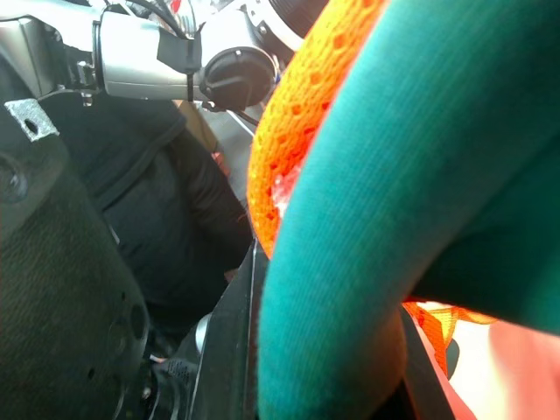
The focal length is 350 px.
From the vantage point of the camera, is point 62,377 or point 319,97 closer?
point 319,97

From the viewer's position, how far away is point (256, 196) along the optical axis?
2.82 inches

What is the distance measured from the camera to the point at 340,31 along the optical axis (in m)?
0.060

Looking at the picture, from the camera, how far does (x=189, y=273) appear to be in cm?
65.0

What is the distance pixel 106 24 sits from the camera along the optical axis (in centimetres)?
27.8

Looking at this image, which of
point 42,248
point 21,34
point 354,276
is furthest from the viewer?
point 21,34

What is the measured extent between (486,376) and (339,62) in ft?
0.794

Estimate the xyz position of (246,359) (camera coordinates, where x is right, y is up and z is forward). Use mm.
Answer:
(-5, -27, 63)

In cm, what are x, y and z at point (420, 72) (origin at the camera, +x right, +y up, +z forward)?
(1.8, 1.7, 4.3)

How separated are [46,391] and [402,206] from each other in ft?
0.666

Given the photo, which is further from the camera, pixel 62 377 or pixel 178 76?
pixel 178 76

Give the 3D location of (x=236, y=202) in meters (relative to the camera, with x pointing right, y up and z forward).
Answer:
(-0.084, 0.016, 0.761)

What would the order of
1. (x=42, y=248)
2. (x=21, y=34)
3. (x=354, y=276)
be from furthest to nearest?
(x=21, y=34) > (x=42, y=248) > (x=354, y=276)

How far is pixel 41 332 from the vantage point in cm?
17.1

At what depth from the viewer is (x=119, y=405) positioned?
0.220 meters

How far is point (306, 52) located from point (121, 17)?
0.290 meters

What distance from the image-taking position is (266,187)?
0.070m

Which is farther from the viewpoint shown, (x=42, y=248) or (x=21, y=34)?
(x=21, y=34)

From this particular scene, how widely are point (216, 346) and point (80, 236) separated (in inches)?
6.89

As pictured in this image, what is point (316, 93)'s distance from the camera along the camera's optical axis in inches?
2.46

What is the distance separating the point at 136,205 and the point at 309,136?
0.552m

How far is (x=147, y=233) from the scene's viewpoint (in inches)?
22.93

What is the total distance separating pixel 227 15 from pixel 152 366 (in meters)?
0.294
